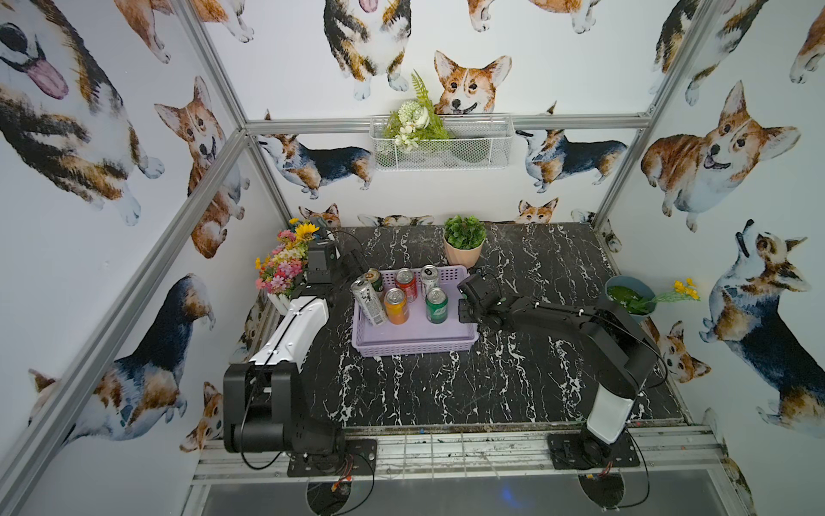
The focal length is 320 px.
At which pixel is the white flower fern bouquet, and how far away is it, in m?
(416, 120), 0.789 m
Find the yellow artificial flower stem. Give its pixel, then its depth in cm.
(682, 290), 82.5 cm
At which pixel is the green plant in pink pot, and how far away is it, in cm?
(464, 237), 101.9 cm
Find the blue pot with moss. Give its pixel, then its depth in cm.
(647, 295), 91.5 cm
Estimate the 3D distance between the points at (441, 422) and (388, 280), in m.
0.438
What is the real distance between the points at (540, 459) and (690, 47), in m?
1.068
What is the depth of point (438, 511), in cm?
69.0
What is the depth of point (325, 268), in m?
0.673
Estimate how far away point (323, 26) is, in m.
0.778
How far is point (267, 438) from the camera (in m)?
0.429
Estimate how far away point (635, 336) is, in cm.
51.1
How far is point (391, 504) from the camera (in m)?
0.705
